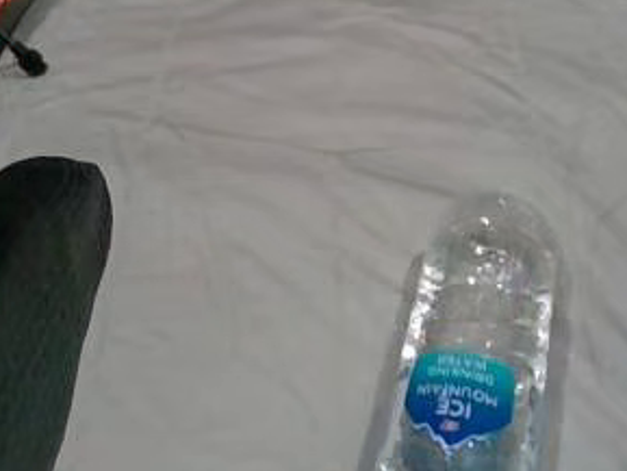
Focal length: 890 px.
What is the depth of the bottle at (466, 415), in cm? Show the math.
Physical span ≈ 5.8 cm
Edges: (396, 405), (546, 428)
Apparent span = √((546 - 396)² + (428 - 405)²) = 152 px
Distance from the camera = focal length × physical span / apparent span = 890 × 5.8 / 152 = 34.0 cm
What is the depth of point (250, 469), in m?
0.346
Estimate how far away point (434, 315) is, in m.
0.364
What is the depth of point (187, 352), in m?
0.392
